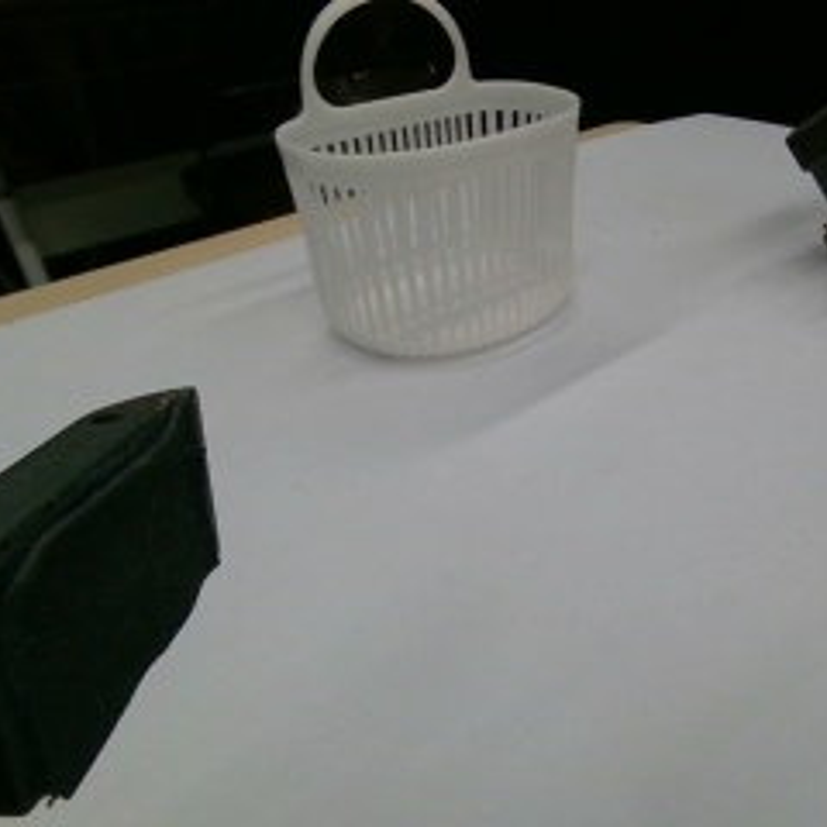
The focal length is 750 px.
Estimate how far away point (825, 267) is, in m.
0.415
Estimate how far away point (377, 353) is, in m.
0.345
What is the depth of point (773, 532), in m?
0.239
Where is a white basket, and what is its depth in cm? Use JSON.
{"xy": [429, 174], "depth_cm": 28.8}
